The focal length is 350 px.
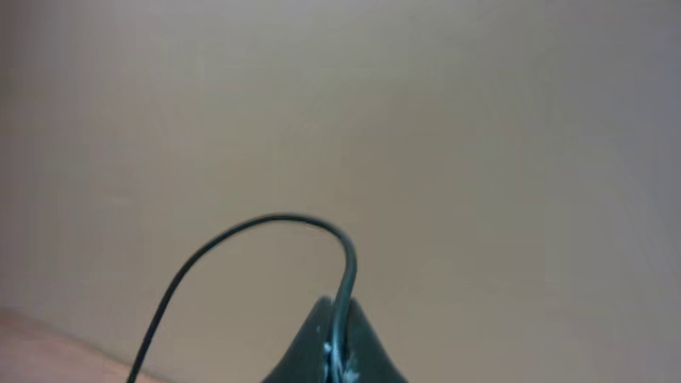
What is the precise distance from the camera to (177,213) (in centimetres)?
45.0

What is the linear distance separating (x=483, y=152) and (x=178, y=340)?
0.49m

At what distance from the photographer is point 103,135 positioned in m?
0.43

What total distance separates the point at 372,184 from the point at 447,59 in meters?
0.17

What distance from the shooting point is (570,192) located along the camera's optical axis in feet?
1.36

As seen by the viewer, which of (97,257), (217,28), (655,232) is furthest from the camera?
(97,257)

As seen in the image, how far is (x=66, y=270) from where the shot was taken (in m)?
0.48

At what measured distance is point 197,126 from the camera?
1.381 ft

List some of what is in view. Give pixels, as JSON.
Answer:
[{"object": "thin black cable", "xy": [254, 222]}]

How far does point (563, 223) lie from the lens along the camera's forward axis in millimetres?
423

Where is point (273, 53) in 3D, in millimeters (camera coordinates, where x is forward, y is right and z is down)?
(397, -78, -160)

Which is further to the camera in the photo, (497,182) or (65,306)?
(65,306)

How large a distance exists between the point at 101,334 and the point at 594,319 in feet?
2.24

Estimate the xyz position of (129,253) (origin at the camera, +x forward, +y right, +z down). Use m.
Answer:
(0.468, -0.289, 0.084)

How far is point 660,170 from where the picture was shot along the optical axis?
16.01 inches

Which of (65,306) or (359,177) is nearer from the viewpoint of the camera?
(359,177)

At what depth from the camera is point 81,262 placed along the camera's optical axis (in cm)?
47.3

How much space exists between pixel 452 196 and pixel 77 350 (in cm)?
56.9
